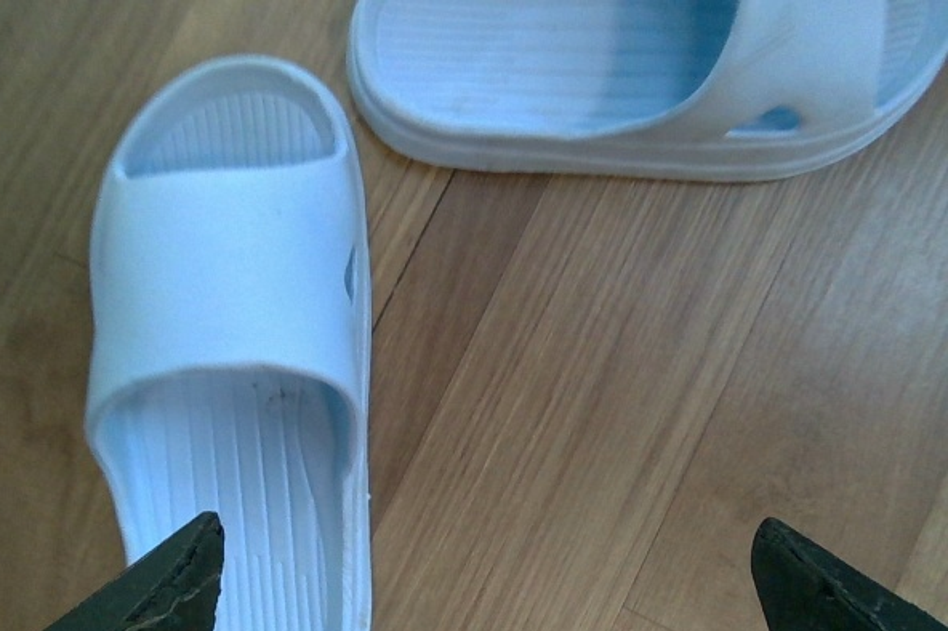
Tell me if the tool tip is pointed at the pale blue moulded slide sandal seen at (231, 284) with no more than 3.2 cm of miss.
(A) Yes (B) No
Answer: B
